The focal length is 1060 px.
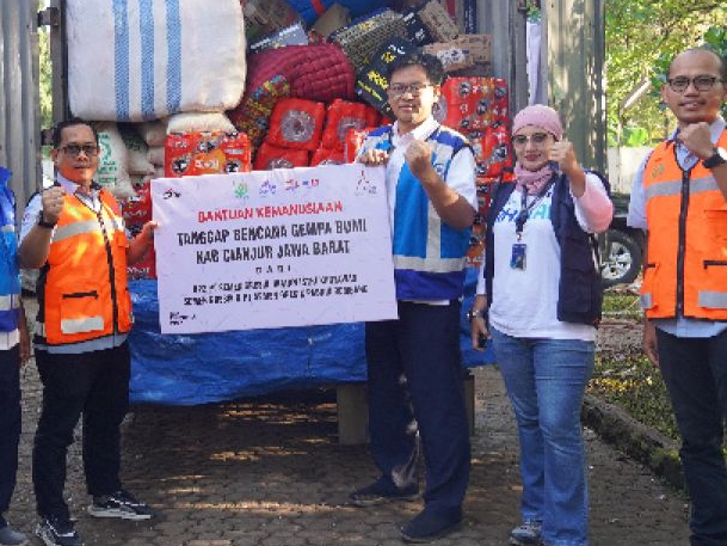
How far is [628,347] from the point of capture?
8449 mm

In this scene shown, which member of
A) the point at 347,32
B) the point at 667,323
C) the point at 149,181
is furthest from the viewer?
the point at 347,32

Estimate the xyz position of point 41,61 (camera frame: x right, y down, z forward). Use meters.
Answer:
(-1.47, -0.96, 4.68)

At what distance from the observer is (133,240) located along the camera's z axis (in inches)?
167

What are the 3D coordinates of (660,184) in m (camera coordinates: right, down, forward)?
(0.94, -0.28, 3.51)

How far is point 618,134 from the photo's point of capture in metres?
25.8

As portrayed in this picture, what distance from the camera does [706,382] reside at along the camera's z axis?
11.4 ft

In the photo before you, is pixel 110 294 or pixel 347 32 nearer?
pixel 110 294

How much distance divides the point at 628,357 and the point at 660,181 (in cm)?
456

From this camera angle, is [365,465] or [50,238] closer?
[50,238]

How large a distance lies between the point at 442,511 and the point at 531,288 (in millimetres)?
923

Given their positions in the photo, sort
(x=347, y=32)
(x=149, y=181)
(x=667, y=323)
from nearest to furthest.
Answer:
(x=667, y=323), (x=149, y=181), (x=347, y=32)

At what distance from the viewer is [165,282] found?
419 centimetres

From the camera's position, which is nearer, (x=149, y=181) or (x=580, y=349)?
(x=580, y=349)

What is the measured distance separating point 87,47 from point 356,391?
2.01 metres

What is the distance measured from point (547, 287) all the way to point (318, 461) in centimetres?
183

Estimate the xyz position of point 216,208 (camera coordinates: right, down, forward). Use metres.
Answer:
(-0.58, -0.26, 4.19)

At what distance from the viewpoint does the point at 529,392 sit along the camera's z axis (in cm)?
376

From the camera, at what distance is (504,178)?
394 cm

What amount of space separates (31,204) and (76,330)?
0.48 m

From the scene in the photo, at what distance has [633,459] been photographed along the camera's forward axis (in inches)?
204

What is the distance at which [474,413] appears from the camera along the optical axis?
5554mm

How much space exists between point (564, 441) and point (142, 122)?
242cm
